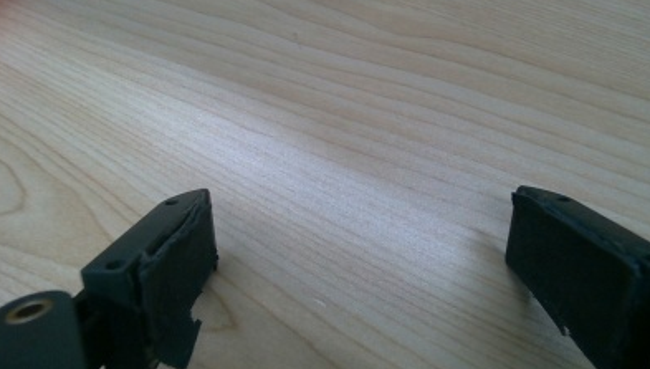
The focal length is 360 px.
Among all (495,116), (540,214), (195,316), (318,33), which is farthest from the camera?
(318,33)

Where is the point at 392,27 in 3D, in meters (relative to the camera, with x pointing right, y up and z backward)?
(0.028, 0.064, -0.146)

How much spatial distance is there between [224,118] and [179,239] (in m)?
0.067

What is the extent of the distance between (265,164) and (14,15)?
135 mm

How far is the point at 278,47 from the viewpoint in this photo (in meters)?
0.142

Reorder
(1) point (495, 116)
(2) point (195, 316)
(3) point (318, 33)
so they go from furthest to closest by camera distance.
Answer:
(3) point (318, 33), (1) point (495, 116), (2) point (195, 316)

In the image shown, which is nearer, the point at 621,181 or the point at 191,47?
the point at 621,181

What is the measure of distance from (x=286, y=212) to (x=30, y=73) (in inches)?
4.59

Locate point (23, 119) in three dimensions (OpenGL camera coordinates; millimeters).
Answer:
(-106, 23, -128)

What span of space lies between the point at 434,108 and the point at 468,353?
7.8 cm

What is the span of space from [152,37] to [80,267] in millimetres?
94

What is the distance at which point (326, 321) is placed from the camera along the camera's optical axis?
3.73 inches

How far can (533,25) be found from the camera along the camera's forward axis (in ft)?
0.473

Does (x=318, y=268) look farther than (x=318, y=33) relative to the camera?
No

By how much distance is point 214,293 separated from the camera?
0.325 feet

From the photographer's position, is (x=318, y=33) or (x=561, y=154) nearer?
(x=561, y=154)

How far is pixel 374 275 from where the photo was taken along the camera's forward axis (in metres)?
0.100

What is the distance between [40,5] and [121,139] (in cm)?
8.9

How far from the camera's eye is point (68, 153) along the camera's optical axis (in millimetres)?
121

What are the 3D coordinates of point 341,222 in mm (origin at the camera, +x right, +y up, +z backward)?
(5, -11, -107)

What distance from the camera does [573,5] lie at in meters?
0.149

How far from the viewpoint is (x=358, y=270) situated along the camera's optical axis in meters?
0.101

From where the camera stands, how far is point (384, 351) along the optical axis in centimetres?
9.1
